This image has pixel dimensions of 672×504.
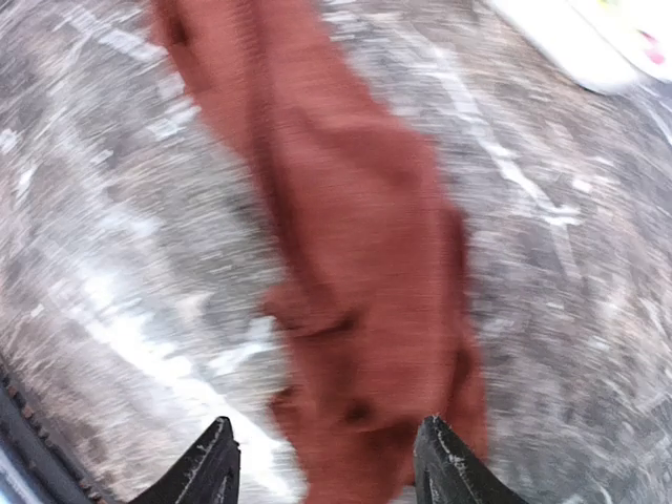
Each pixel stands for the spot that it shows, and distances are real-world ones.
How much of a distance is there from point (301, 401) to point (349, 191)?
0.11m

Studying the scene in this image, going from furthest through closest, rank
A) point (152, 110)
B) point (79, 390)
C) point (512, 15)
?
point (512, 15)
point (152, 110)
point (79, 390)

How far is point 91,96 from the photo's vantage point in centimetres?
19.8

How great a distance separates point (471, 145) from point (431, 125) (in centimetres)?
3.1

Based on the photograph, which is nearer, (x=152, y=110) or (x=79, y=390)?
(x=79, y=390)

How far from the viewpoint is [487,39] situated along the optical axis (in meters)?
0.24

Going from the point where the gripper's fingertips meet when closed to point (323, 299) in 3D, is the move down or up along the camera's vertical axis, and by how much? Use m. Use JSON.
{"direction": "up", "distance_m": 0.028}

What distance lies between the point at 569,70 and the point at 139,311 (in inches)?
14.49

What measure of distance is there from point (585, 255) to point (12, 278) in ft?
1.29

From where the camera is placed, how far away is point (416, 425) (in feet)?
0.56

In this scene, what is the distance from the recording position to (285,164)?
19.2 centimetres

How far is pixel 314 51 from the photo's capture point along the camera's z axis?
0.700 feet

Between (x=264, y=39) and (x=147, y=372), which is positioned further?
(x=264, y=39)

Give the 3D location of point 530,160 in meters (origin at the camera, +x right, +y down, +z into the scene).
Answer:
(0.146, -0.066, 0.223)

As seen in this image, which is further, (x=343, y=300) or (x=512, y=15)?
(x=512, y=15)

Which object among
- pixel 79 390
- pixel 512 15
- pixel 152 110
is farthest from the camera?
pixel 512 15

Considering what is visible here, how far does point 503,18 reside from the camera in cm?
24.7

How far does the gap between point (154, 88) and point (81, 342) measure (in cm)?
16.7

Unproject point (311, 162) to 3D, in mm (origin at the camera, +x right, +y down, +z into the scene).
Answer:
(-8, -49, 191)

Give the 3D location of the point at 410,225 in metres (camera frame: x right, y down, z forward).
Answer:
(0.043, -0.014, 0.183)

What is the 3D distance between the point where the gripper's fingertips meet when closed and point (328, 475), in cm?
10.2

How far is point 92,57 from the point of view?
0.670ft

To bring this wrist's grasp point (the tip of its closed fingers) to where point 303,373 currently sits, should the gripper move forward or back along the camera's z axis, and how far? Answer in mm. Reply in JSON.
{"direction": "forward", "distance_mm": 85}

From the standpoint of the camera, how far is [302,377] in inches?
7.02

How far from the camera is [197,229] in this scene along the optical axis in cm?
19.0

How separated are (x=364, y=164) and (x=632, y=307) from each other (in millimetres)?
244

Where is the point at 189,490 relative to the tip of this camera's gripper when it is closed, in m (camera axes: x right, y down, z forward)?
(-0.028, -0.003, -0.035)
